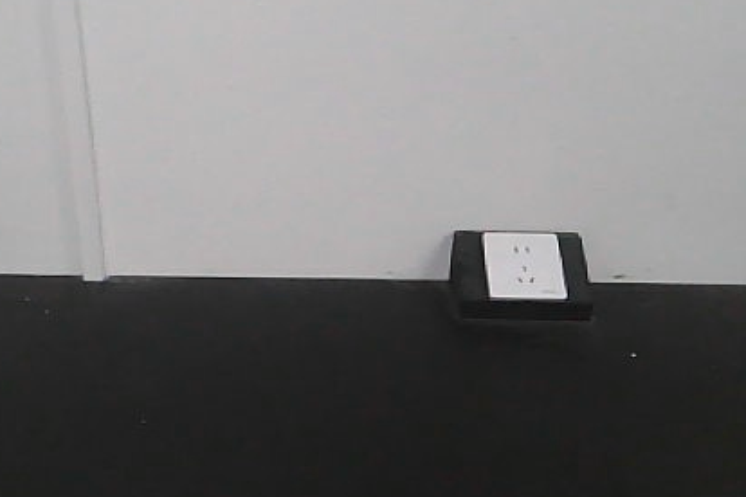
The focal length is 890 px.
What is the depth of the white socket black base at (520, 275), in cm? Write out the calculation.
Edge pixels: (520, 231), (520, 319)
True size ≈ 10.4 cm
Apparent size = 319 - 231 = 88 px
Depth = focal length × true size / apparent size = 890 × 10.4 / 88 = 105.2 cm
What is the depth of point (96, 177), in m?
1.029
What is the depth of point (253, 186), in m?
1.042
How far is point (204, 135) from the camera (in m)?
1.014
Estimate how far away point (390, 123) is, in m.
0.999
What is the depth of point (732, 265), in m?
1.065
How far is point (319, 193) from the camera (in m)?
1.042
